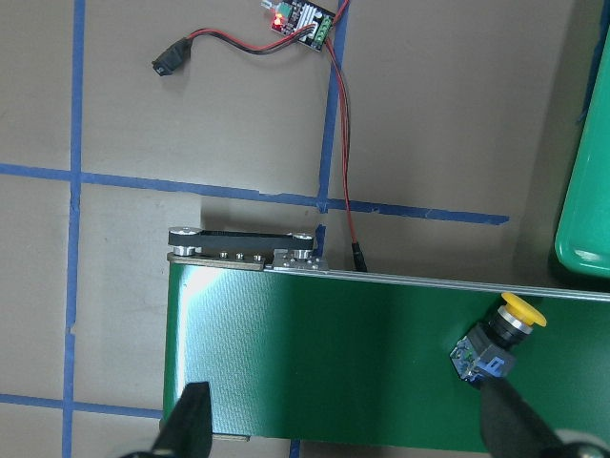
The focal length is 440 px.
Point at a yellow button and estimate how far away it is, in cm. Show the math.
Pixel: (518, 307)
Opposite edges: (501, 296), (543, 326)
Span in pixels = sqrt((543 - 501)^2 + (326 - 296)^2) = 52 px
Actual span ≈ 4.0 cm
Depth = focal length * actual span / span in pixels = 440 * 4.0 / 52 = 33.8 cm
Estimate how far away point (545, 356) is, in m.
0.372
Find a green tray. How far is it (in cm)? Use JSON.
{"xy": [583, 233], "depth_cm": 43.2}
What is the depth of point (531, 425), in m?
0.114
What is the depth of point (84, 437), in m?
0.464
